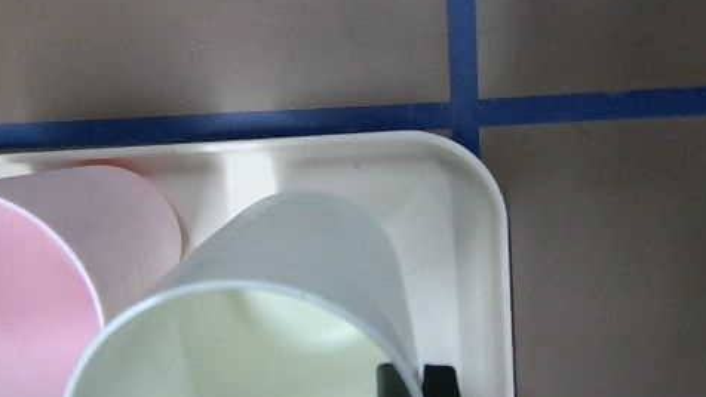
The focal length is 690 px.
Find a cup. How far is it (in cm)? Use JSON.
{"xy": [245, 365], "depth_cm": 21.4}
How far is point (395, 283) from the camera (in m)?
0.19
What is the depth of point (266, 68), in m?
0.25
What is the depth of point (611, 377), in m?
0.26
